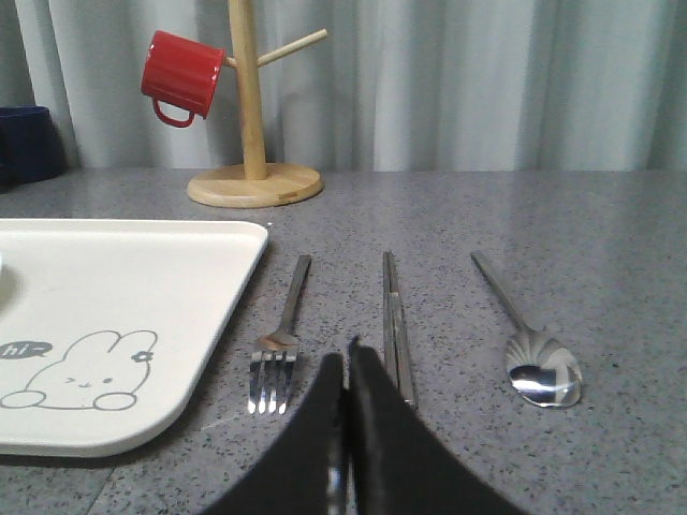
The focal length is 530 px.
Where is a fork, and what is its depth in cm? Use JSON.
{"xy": [275, 349], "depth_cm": 27.7}
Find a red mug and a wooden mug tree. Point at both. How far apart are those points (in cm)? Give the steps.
Red mug: pixel (183, 69), depth ≈ 50.1 cm
Wooden mug tree: pixel (259, 182), depth ≈ 57.3 cm
Offset in the image plane ≈ 11.5 cm
Depth offset = 57.3 − 50.1 = 7.2 cm
Total distance = √(offset in the image plane² + depth offset²) = √(11.5² + 7.2²) = 13.6 cm
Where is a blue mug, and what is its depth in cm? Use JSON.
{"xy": [32, 152], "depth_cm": 62.1}
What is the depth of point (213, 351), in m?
0.288
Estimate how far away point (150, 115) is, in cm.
68.0
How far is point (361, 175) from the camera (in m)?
0.642
